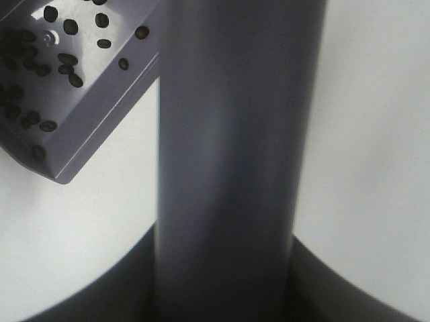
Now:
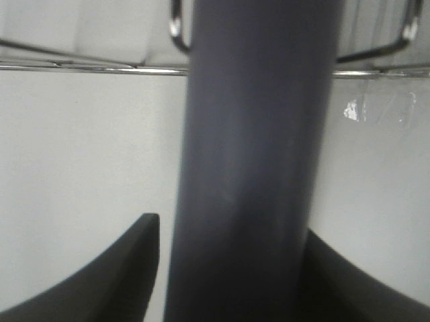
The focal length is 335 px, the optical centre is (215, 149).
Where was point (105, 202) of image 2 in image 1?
[395, 80]
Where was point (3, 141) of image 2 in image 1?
[344, 15]
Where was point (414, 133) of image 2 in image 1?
out of view
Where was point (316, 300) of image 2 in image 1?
on the gripper
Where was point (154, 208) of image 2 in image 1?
[426, 94]
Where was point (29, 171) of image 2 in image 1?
[352, 42]
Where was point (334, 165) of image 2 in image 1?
out of view
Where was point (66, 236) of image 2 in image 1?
[354, 100]
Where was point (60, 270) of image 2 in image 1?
[335, 127]
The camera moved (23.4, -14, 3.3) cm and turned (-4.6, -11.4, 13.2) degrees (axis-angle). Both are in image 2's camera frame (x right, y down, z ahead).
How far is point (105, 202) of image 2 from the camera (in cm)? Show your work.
Same point in image 1: (395, 80)
Lens distortion: small
Corrected for the turn = (395, 80) rotated by (4.6, 11.4, -13.2) degrees = (470, -15)
Disparity in x = 470 - 105 = 365 px
Pixels from centre = 470 - 215 = 255 px
Depth = (focal length * move right - pixels from centre * move ahead) / disparity = (335 * 23.4 - 255 * 3.3) / 365 = (7839 - 841.5) / 365 = 6997.5 / 365 = 19.2 cm
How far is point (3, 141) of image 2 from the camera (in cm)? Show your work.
Same point in image 1: (344, 15)
Lens distortion: small
Corrected for the turn = (344, 15) rotated by (4.6, 11.4, -13.2) degrees = (391, -71)
Disparity in x = 391 - 3 = 388 px
Pixels from centre = 391 - 215 = 176 px
Depth = (focal length * move right - pixels from centre * move ahead) / disparity = (335 * 23.4 - 176 * 3.3) / 388 = (7839 - 580.8) / 388 = 7258.2 / 388 = 18.7 cm
